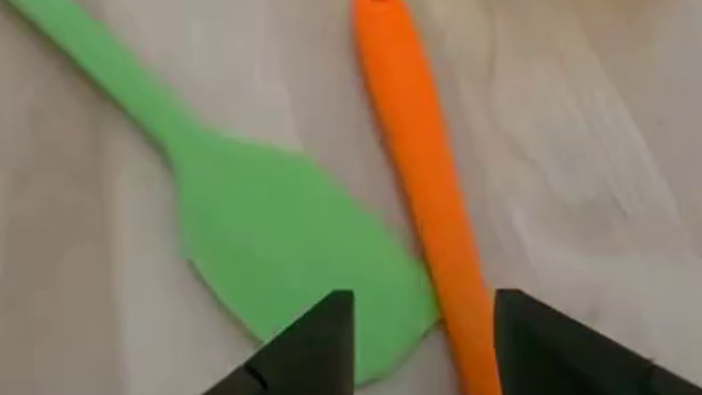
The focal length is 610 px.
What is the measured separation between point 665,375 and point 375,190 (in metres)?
0.09

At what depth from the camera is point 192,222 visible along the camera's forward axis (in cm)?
13.6

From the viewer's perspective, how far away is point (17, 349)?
0.12m

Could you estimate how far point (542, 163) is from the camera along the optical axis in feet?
0.51

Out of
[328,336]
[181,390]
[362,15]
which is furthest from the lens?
[362,15]

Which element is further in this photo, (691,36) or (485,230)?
(691,36)

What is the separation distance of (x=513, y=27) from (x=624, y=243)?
0.07m

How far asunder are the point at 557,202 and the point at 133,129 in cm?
10.7

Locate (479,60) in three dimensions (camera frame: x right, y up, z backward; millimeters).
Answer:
(37, 39, -171)

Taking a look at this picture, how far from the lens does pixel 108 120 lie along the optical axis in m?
0.15

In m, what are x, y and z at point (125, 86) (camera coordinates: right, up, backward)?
(-0.056, 0.027, -0.151)

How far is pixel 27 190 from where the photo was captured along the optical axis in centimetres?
13.8

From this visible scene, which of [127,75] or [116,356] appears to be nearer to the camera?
[116,356]

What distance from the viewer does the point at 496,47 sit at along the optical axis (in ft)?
0.57

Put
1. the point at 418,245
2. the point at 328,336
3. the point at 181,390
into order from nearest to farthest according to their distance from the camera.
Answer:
the point at 328,336 → the point at 181,390 → the point at 418,245

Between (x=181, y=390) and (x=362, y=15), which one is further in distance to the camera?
(x=362, y=15)

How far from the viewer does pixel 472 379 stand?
0.402 ft

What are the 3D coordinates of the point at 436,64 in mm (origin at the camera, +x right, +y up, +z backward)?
(24, 37, -168)

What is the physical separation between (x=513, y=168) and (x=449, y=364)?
55mm

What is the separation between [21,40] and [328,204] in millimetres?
93

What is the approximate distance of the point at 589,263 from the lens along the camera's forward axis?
0.14 m

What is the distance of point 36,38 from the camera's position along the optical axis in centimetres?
16.0

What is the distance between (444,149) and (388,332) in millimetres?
48
